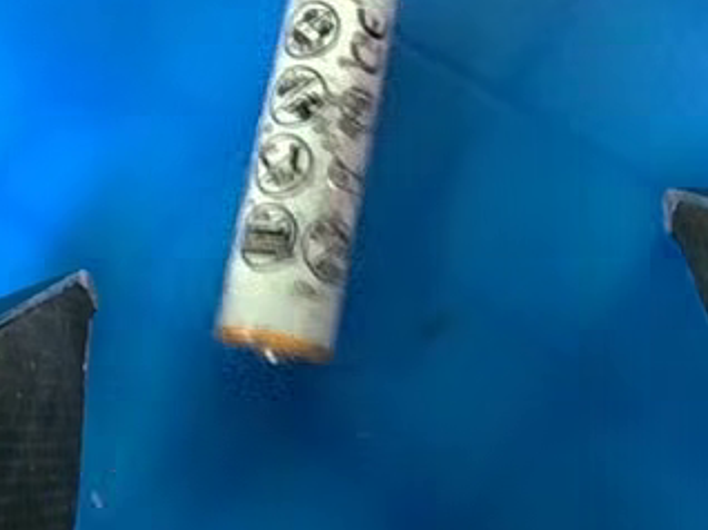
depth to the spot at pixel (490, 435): 11 centimetres
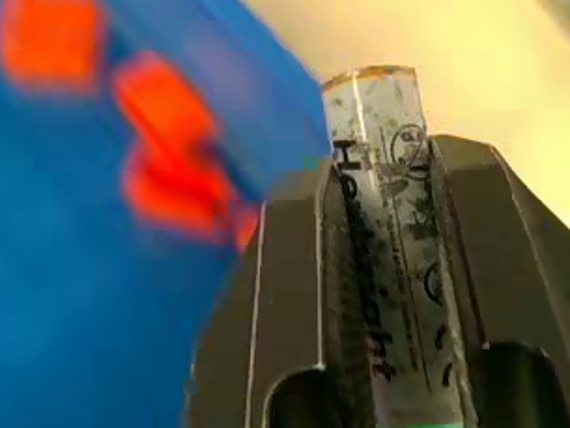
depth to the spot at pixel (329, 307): 7 centimetres
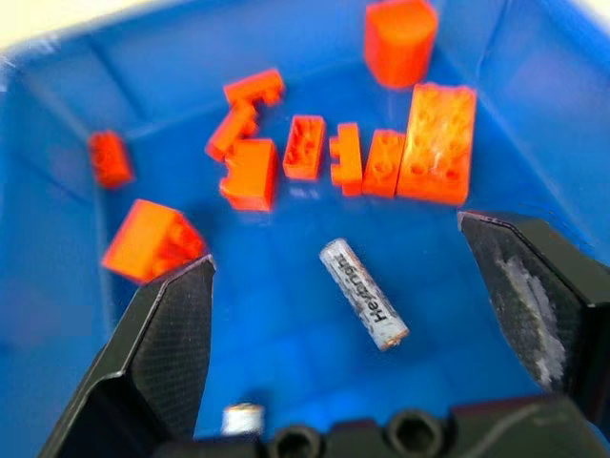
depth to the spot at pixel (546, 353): 7 centimetres
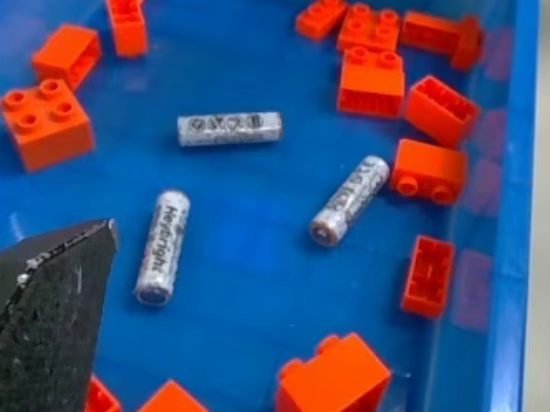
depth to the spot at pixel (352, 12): 35 centimetres
